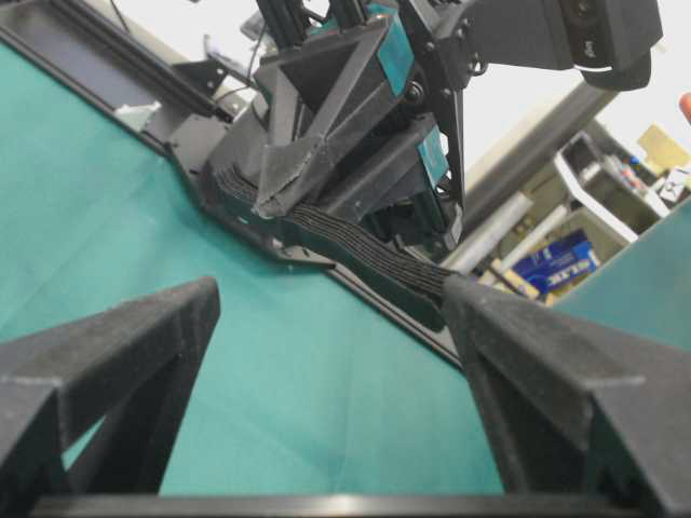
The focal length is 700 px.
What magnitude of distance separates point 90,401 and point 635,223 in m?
2.79

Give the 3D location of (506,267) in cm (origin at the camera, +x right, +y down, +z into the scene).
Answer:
(65.4, -0.4, 277.5)

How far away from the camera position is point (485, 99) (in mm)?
2997

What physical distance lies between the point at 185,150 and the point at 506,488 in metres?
0.58

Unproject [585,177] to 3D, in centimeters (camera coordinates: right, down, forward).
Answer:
(87.6, -32.6, 251.7)

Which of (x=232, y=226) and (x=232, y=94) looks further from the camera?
(x=232, y=94)

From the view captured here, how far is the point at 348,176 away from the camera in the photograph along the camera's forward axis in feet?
0.77

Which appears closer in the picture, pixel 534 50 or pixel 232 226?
pixel 534 50

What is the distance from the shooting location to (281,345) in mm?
566

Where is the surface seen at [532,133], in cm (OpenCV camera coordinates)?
(78.2, -55.2, 286.9)

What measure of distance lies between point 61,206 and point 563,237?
250.5 centimetres

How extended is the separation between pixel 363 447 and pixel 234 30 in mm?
917

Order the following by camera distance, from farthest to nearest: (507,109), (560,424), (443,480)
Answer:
(507,109), (443,480), (560,424)

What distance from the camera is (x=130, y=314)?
0.390ft

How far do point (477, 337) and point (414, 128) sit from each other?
0.13 m

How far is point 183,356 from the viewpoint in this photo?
5.24 inches

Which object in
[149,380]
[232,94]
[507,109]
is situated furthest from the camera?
[507,109]

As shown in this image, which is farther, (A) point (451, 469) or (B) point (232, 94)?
(B) point (232, 94)

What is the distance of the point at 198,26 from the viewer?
1138 mm

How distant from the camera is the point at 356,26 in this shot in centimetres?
23.6

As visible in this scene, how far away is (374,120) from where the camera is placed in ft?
0.74

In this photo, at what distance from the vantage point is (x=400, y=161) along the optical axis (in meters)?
0.24

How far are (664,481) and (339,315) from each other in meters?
0.58
